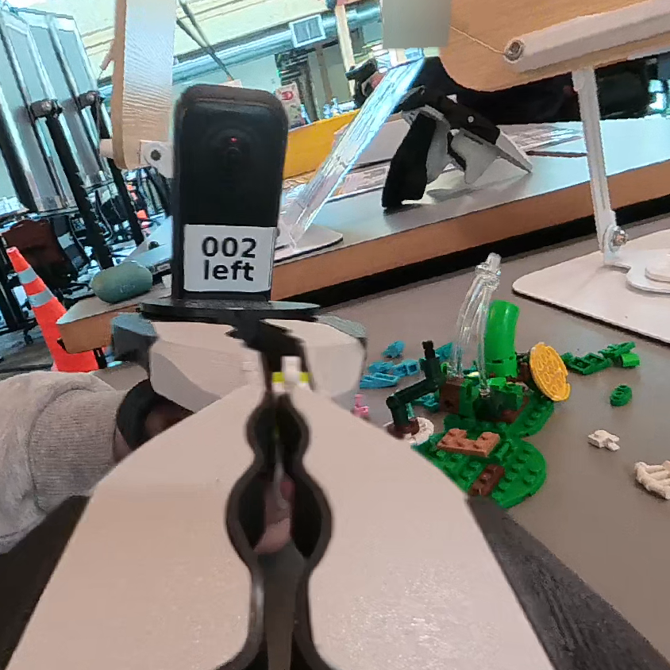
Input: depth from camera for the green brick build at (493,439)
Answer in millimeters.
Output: 294
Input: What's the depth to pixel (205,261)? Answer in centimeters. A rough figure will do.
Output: 28
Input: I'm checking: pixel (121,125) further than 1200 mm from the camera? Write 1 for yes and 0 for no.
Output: 0
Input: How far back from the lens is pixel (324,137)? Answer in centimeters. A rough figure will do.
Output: 163
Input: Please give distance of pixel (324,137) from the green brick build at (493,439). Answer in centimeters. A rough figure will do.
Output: 143
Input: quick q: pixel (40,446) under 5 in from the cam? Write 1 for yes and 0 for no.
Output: 0
